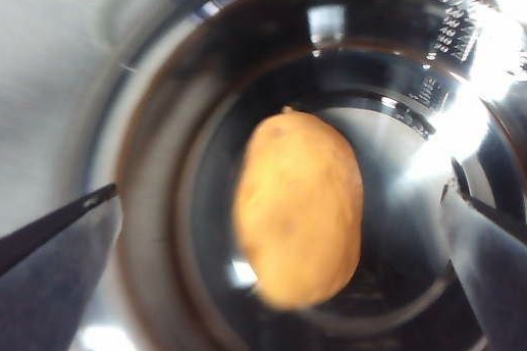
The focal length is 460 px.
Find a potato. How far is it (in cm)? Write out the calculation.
Pixel: (298, 205)
Opposite edges: (292, 308), (302, 112)
Size in pixels = √((302 - 292)² + (308 - 112)²) = 196 px
Actual size ≈ 8.8 cm
Depth = focal length · actual size / size in pixels = 460 · 8.8 / 196 = 20.7 cm
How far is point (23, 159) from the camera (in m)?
0.333
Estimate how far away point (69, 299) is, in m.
0.104
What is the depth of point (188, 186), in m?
0.253
